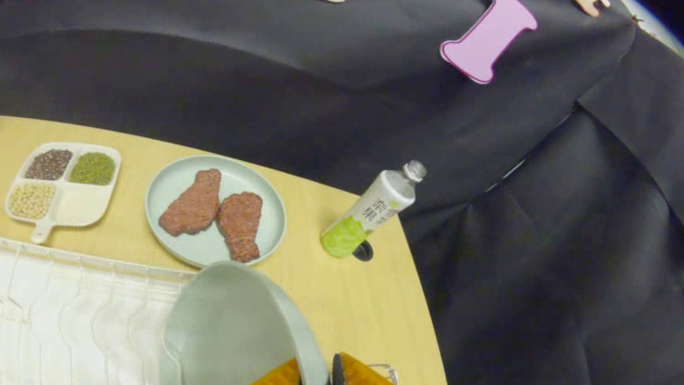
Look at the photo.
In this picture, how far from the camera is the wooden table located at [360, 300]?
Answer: About 17.2 inches.
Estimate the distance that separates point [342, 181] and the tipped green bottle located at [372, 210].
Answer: About 12.8 inches.
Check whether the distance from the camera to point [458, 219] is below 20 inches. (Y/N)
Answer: N.
